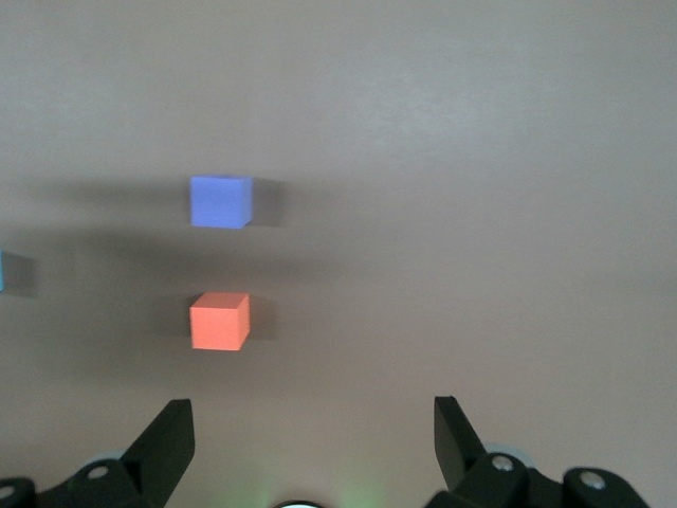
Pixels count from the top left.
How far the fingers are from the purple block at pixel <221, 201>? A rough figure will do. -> 15 in
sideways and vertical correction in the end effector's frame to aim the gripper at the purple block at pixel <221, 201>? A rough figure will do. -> 5 in left, 3 in up
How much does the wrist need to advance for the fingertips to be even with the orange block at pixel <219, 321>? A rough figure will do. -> 14 in
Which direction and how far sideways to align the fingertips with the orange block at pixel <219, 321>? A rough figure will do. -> 6 in left
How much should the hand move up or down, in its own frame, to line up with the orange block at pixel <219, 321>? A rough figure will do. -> 3 in down
